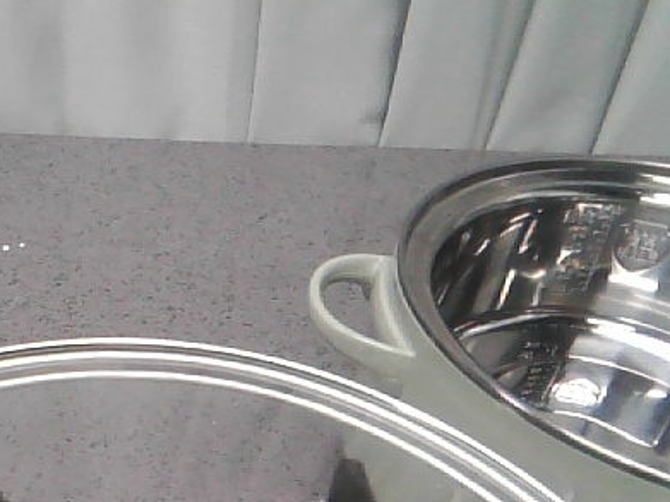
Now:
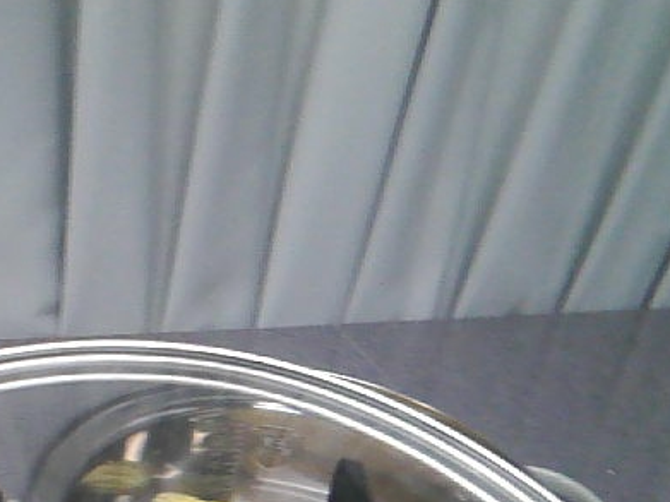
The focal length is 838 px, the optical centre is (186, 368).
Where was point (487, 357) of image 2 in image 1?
out of view
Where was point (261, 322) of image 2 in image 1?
[601, 146]
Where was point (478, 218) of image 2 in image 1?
out of view
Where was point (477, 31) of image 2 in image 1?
out of view
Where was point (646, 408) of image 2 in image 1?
out of view
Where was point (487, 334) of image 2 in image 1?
out of view
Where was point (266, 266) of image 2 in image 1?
[617, 83]
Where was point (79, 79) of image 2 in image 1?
out of view
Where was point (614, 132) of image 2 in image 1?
out of view
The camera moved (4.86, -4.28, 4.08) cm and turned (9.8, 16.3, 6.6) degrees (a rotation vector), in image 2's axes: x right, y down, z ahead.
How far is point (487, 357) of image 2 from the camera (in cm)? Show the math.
In image 1: out of view, so can't triangulate
Depth by eye ≈ 80.7 cm
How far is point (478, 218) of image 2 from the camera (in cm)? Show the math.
In image 1: out of view, so can't triangulate
Depth by eye ≈ 82.3 cm
